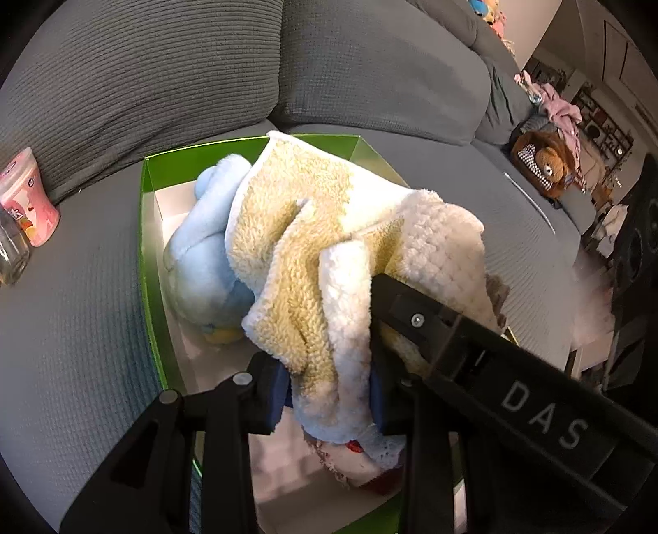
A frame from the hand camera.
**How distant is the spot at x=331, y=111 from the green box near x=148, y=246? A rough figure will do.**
37 cm

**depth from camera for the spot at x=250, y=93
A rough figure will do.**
27 cm

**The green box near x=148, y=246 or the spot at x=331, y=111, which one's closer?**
the green box near x=148, y=246

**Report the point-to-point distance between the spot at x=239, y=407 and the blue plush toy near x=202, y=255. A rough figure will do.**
7 cm

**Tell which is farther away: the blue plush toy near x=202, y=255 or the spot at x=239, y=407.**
the blue plush toy near x=202, y=255

